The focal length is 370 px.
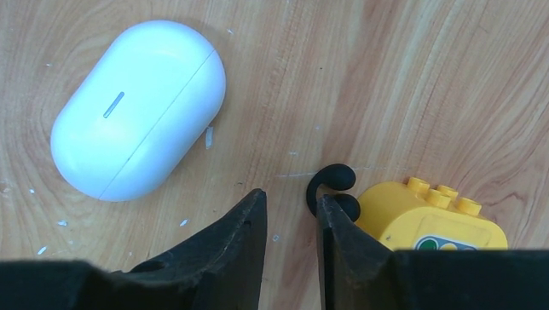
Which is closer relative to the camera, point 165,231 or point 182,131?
point 182,131

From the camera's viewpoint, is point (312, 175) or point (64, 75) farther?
point (312, 175)

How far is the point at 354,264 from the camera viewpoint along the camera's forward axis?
75 mm

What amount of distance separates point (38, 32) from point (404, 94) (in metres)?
0.140

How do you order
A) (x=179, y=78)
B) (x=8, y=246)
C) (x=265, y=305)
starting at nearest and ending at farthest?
(x=179, y=78) < (x=8, y=246) < (x=265, y=305)

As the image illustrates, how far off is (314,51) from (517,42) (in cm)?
9.6

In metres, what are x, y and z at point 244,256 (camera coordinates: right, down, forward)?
(-0.008, 0.028, 0.102)

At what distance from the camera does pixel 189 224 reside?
157 millimetres

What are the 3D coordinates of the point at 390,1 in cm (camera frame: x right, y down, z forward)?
(4.7, -6.3, 14.5)

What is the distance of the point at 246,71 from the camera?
0.144 m

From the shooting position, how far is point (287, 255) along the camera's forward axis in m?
0.168

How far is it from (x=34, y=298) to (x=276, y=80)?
0.403 feet

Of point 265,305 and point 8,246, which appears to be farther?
point 265,305

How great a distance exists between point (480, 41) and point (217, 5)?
4.48 inches

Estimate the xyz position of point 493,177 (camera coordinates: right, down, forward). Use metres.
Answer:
(0.110, 0.011, 0.174)

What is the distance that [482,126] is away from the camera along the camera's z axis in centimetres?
16.6

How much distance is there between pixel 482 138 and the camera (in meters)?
0.168

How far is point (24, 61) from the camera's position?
0.133 m

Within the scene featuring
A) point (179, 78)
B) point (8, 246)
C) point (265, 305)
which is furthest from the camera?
point (265, 305)

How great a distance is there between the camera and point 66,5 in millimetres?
130

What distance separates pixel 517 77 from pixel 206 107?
14.3 cm

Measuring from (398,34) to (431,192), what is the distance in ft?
0.225

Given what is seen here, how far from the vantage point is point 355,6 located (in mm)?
144
